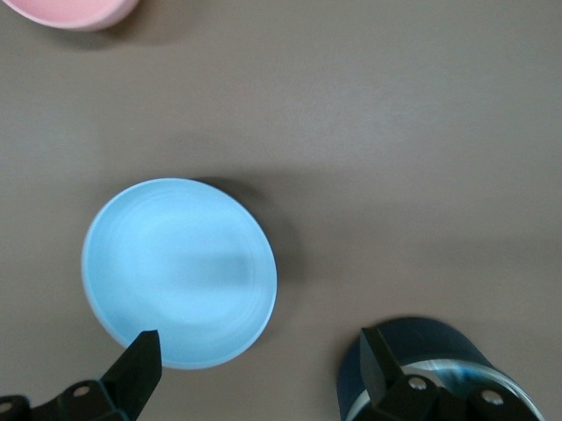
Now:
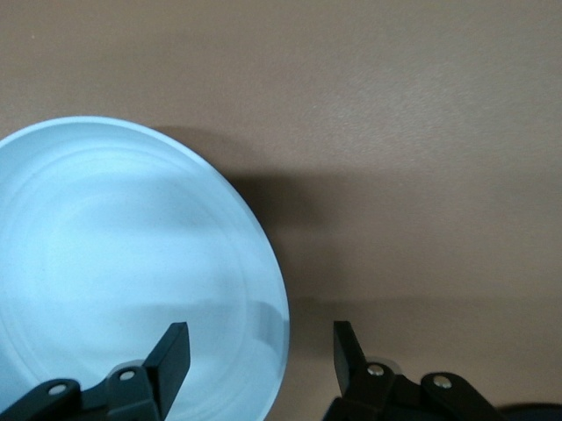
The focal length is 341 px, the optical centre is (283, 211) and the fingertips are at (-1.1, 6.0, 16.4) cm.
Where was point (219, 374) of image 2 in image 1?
[240, 304]
